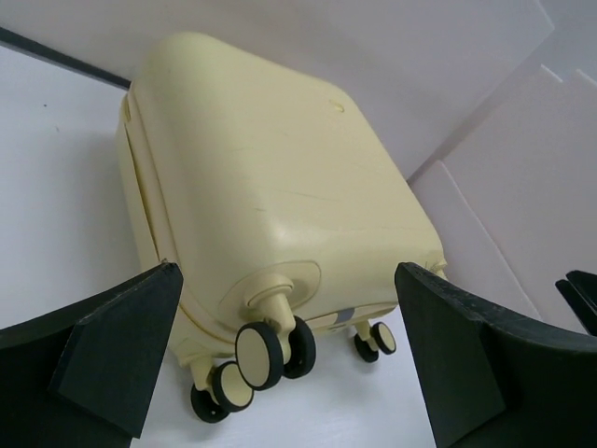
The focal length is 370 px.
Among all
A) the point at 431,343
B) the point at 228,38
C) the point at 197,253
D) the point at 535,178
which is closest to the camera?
the point at 431,343

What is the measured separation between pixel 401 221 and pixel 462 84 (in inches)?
24.19

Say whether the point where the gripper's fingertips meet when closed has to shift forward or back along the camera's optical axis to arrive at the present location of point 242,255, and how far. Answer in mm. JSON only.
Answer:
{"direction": "forward", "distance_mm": 156}

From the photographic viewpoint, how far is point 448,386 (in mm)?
99

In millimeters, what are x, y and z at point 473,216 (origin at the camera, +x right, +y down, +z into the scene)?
(465, -35, 972)

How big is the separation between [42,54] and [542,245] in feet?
3.494

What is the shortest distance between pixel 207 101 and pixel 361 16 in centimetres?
46.1

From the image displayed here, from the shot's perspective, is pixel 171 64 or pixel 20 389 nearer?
pixel 20 389

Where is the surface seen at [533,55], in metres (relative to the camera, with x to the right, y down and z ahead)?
(0.563, -0.422, 0.865)

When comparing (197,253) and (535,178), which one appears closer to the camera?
(197,253)

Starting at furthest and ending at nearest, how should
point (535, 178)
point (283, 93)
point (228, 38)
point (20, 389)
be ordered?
point (535, 178) → point (228, 38) → point (283, 93) → point (20, 389)

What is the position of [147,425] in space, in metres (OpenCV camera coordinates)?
(-0.161, 0.204, 0.369)

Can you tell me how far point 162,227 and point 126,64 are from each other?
1.484ft

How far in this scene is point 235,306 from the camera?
319mm

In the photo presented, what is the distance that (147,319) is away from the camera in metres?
0.117

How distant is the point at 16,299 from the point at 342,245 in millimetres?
340

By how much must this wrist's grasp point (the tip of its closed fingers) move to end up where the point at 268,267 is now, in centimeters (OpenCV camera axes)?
(-2.3, 1.7, 15.8)

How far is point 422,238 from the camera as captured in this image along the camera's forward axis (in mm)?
467

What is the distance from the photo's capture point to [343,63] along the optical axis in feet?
2.487

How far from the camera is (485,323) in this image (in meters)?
0.080

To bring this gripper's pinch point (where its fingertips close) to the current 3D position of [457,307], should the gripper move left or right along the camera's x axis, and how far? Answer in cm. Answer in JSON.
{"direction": "right", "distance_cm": 4.6}

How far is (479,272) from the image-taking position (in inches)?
36.45

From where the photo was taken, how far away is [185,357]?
15.19 inches

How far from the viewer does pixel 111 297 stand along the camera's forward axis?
4.02 inches

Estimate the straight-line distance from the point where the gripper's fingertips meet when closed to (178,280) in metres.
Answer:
0.047

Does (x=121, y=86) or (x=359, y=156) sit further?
(x=121, y=86)

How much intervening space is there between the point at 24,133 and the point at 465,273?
977mm
